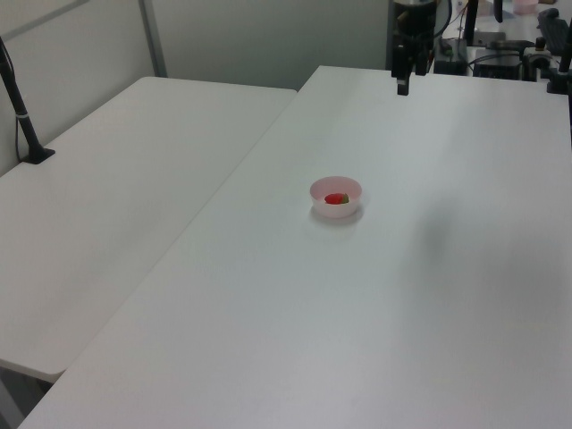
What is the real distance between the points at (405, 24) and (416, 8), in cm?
3.3
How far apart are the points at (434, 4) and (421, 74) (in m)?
0.17
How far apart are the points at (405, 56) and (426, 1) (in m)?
0.10
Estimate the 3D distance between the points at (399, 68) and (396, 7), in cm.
10.8
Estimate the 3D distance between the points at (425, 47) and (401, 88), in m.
0.09
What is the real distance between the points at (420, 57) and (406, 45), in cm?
11.3
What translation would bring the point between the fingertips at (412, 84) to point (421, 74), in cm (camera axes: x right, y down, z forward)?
2.4, -2.6, 2.6
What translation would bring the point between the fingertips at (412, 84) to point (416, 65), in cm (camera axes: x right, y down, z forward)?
1.4, -4.3, 1.9
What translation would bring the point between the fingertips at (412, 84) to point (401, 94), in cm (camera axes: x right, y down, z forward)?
-2.8, 2.6, -3.1
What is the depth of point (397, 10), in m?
0.98
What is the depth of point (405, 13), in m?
0.97
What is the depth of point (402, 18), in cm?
98.1
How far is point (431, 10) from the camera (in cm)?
96.7
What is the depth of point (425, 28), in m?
0.98
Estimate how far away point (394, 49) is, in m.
0.99
